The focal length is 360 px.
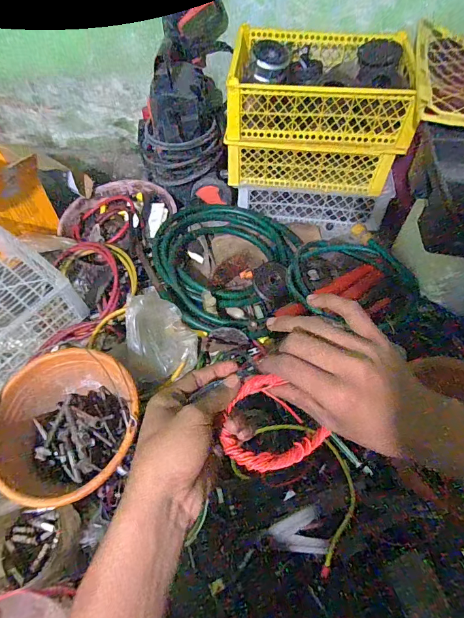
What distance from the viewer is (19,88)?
44.10 inches

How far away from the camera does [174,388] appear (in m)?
0.326

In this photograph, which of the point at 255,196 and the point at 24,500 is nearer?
the point at 24,500

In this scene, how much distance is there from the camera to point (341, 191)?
37.87 inches

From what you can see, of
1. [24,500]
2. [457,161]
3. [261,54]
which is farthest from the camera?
[261,54]

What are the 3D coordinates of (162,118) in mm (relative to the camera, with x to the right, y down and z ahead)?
(-173, -474, 903)

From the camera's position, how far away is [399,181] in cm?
91.5

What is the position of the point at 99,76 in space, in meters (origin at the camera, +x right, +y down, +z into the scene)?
(-0.398, -0.697, 1.085)

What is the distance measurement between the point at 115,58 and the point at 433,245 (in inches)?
39.35

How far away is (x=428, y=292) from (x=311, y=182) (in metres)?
0.400

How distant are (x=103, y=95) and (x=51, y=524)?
114.6 centimetres

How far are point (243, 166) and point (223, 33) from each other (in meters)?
0.345

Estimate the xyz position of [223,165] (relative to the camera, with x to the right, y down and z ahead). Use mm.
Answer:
(-25, -399, 1010)

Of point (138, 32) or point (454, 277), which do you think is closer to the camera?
point (454, 277)

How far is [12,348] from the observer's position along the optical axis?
79.1 centimetres

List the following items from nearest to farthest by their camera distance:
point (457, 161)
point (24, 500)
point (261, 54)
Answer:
point (24, 500)
point (457, 161)
point (261, 54)

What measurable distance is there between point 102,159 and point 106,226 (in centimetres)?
34.7

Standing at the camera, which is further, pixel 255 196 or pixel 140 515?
pixel 255 196

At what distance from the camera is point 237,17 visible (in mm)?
908

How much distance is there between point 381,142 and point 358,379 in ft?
2.489

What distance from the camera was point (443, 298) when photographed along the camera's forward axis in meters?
0.807

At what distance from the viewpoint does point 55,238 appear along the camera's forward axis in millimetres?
949

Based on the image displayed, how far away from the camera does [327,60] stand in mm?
927
